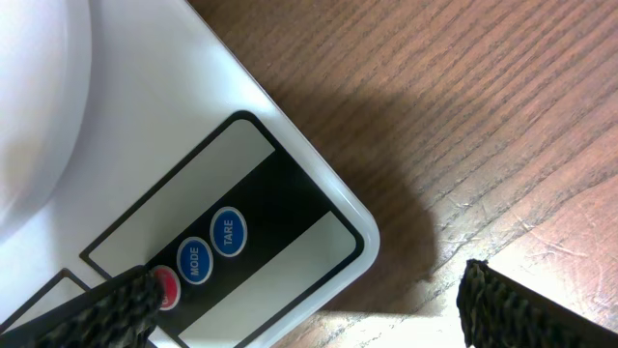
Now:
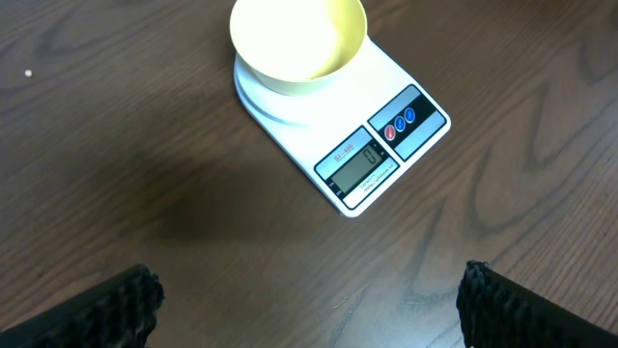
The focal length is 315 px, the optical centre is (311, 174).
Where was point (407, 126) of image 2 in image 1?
[219, 267]
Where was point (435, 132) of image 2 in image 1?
[317, 285]
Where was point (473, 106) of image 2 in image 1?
[480, 163]
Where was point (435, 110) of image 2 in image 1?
[323, 212]
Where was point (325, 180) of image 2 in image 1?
out of view
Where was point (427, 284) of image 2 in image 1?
out of view
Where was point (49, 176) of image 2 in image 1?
out of view
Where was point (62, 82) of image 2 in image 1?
out of view
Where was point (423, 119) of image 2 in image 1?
[277, 244]
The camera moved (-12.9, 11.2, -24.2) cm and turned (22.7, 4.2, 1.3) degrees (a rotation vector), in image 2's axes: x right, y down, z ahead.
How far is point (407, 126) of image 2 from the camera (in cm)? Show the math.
Match in image 1: (219, 267)
Lens distortion: small
Corrected for the turn = (219, 267) rotated by (-22.7, -4.2, -1.3) degrees = (171, 439)
Shift in y = 439 − 126 = 313 px
Pixels from centre = 439 − 174 = 265 px
Depth = (focal length × move down − pixels from centre × move ahead) / shift = (315 × 11.2 − 265 × (-24.2)) / 313 = (3528 − (-6413)) / 313 = 9941 / 313 = 31.8 cm
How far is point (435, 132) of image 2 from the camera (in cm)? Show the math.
Match in image 1: (317, 285)
Lens distortion: small
Corrected for the turn = (317, 285) rotated by (-22.7, -4.2, -1.3) degrees = (297, 459)
Shift in y = 459 − 132 = 327 px
Pixels from centre = 459 − 174 = 285 px
Depth = (focal length × move down − pixels from centre × move ahead) / shift = (315 × 11.2 − 285 × (-24.2)) / 327 = (3528 − (-6897)) / 327 = 10425 / 327 = 31.9 cm
